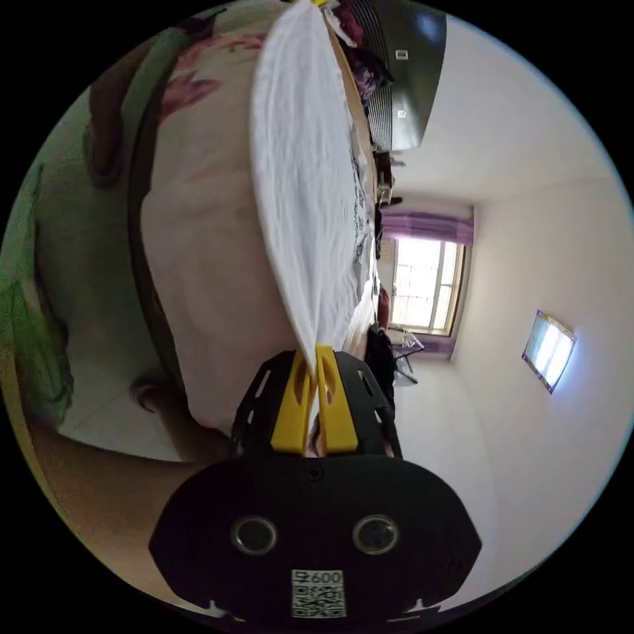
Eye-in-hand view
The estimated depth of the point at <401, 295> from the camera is 5.51 m.
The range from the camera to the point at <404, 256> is 5.01 m.
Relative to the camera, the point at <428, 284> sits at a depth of 5.10 m.
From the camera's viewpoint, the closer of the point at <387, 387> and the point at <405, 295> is the point at <387, 387>.
